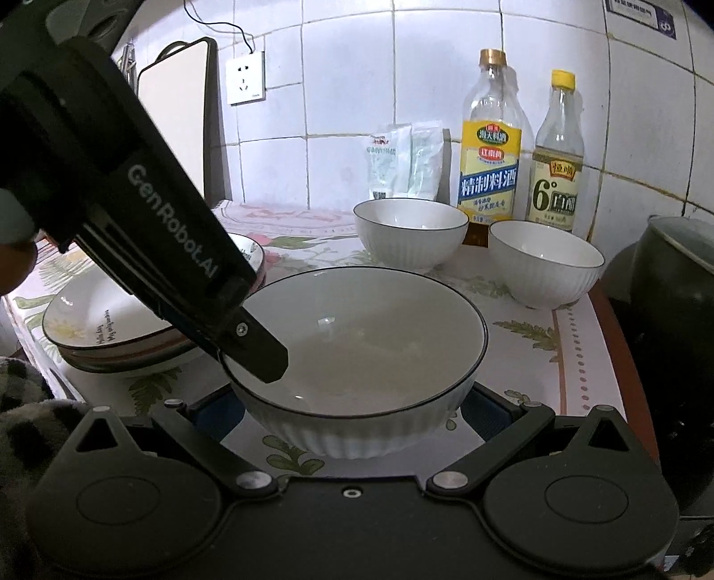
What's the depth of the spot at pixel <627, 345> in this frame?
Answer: 217 mm
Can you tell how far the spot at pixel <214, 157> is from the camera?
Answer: 571 mm
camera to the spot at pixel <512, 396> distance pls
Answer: 191 mm
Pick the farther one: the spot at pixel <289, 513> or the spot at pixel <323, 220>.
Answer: the spot at pixel <323, 220>
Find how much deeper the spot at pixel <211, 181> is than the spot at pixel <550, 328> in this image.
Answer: 339 mm
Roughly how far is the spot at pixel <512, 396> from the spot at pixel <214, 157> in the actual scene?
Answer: 644 mm
